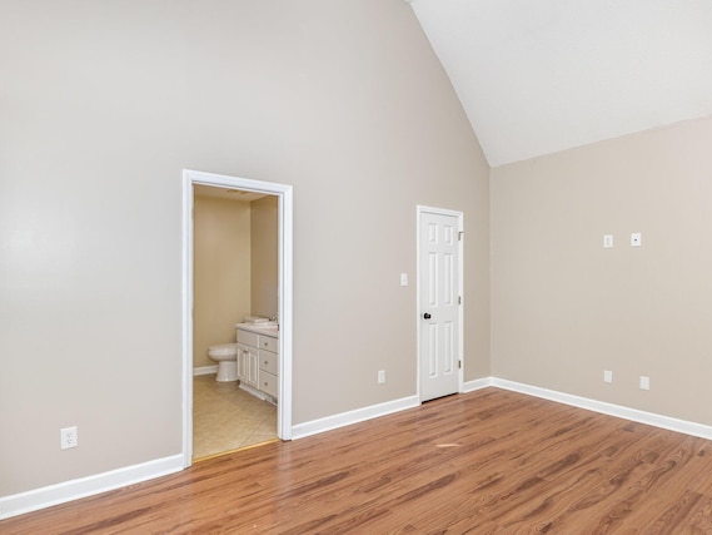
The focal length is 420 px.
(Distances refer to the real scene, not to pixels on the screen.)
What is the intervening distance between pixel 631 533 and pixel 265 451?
2.42 m

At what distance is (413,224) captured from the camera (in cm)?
440

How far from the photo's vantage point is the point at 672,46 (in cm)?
336

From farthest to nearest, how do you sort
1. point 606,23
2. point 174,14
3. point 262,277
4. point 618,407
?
1. point 262,277
2. point 618,407
3. point 606,23
4. point 174,14

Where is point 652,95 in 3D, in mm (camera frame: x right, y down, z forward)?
(2656, -1534, 3694)

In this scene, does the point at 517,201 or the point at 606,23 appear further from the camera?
the point at 517,201

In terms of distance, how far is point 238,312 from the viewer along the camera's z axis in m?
6.21

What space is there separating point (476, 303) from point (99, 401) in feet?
13.2

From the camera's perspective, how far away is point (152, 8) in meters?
2.86

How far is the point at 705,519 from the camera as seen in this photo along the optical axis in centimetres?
237

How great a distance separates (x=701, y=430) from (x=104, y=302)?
483 cm

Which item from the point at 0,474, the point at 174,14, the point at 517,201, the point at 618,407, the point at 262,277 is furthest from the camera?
the point at 262,277

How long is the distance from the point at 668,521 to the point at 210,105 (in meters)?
3.97

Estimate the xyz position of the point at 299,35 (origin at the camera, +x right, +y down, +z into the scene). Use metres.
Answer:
(-0.48, -2.00, 3.59)

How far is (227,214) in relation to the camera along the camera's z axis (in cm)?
618

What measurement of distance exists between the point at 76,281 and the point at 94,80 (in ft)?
4.19

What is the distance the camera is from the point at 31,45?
2.47 metres

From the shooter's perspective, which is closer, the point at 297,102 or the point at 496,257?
the point at 297,102

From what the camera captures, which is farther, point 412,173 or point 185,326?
point 412,173

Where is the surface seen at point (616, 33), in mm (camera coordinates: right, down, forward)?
(2203, -1979, 3492)

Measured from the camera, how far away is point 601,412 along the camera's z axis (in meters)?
4.20

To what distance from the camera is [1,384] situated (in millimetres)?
2385

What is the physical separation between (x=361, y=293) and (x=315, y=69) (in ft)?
6.77
